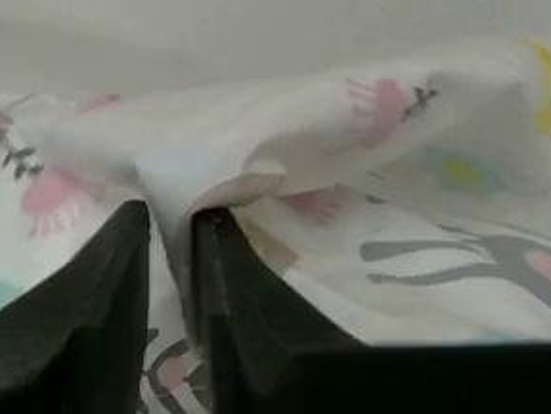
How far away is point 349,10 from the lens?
0.52m

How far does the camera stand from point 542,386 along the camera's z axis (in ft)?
0.11

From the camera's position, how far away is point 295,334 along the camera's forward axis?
0.275 feet

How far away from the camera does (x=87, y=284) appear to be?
97 mm

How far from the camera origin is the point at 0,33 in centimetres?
61.7

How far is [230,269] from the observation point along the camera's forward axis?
4.11 inches

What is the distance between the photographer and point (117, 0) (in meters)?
0.58

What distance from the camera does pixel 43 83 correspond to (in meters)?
0.59

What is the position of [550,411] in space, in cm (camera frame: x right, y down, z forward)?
(1.1, 0.8, 3.4)

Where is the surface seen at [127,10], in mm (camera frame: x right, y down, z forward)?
(-117, -155, 578)

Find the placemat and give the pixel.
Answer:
(351, 129)
